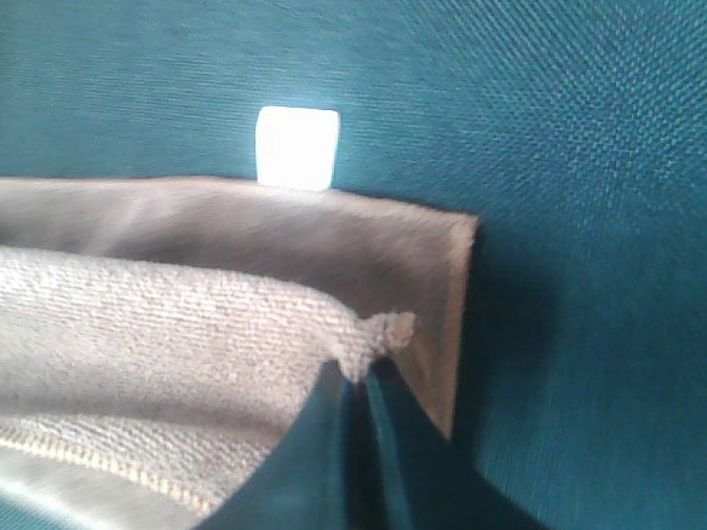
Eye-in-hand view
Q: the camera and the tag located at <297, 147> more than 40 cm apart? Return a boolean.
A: false
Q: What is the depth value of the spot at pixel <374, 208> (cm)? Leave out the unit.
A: 17.8
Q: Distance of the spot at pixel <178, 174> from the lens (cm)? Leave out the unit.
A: 21.4
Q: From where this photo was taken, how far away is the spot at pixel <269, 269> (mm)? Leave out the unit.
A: 189
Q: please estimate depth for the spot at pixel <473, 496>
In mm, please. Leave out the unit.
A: 73
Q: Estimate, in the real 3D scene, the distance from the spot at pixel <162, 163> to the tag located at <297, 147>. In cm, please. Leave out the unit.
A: 5.7
